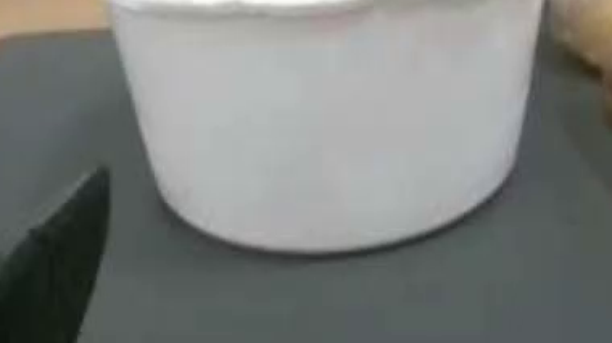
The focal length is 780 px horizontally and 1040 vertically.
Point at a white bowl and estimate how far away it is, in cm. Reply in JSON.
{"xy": [329, 33], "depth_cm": 30.8}
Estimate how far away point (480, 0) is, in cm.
31.9
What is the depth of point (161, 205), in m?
0.41
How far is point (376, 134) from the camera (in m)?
0.33
